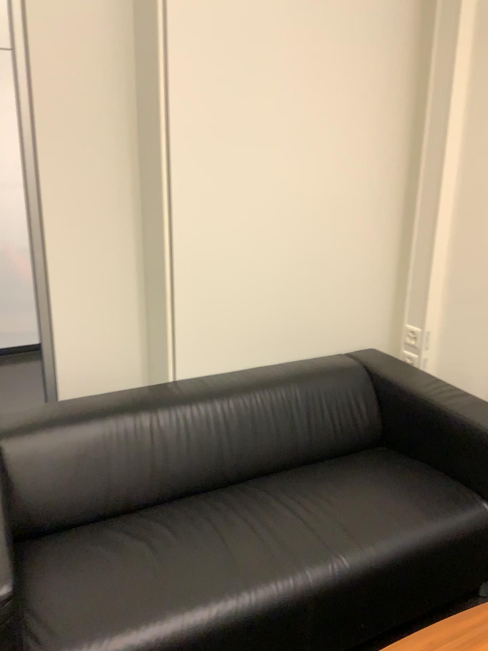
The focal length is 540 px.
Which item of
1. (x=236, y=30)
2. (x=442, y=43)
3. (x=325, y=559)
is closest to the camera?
(x=325, y=559)

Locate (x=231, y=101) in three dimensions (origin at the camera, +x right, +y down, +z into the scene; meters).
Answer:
(-0.04, -0.76, 1.89)

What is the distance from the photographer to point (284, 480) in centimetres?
195

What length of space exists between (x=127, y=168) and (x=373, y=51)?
1.05 meters

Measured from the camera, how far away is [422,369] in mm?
2311

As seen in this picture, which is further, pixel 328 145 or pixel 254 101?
pixel 328 145

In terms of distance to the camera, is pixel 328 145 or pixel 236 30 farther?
pixel 328 145

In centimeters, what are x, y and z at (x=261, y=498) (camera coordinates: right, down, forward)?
(6, 59, 179)

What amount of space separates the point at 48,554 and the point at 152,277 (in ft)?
3.50

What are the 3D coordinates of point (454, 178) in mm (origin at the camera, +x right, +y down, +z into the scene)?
(813, -538, 2080)

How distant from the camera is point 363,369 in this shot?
226 cm

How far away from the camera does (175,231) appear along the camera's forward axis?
192cm

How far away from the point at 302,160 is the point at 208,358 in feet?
2.77

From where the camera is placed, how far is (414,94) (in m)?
2.14

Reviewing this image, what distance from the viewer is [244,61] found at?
188 centimetres

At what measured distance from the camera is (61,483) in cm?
166

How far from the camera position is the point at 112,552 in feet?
4.88

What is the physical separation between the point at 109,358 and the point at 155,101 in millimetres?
1001

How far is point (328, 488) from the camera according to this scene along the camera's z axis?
74.0 inches

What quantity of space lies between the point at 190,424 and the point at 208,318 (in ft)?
1.41

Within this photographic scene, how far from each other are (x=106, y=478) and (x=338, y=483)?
0.80 m

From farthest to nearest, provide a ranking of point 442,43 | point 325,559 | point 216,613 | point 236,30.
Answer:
point 442,43, point 236,30, point 325,559, point 216,613

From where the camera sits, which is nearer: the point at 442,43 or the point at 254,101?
the point at 254,101
